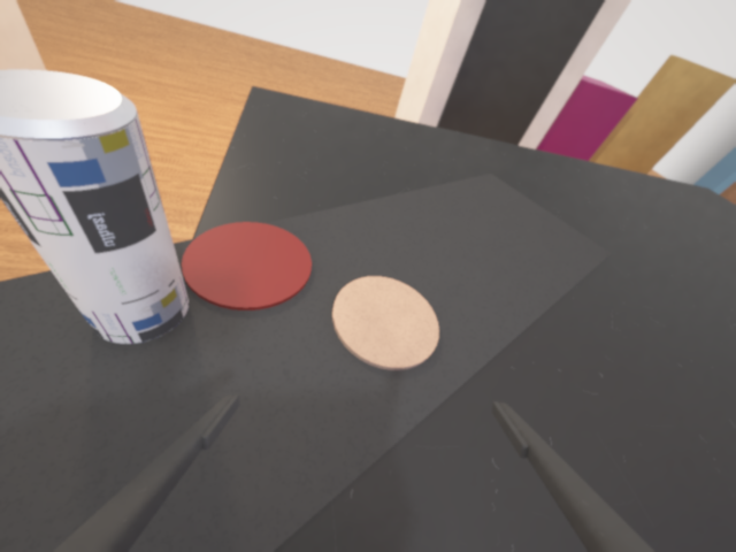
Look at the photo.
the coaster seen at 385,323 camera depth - 241 mm
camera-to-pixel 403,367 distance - 217 mm
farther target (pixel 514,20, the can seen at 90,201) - pixel 514,20
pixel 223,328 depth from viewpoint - 208 mm
